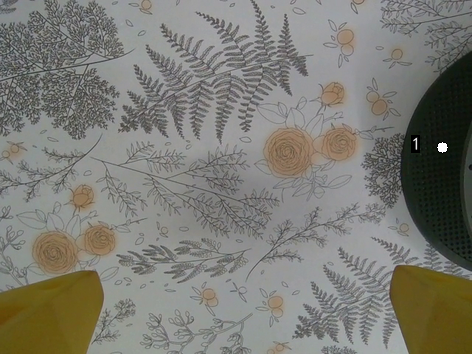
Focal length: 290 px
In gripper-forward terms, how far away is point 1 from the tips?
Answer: 0.144 metres.
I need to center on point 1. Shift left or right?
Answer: Right.
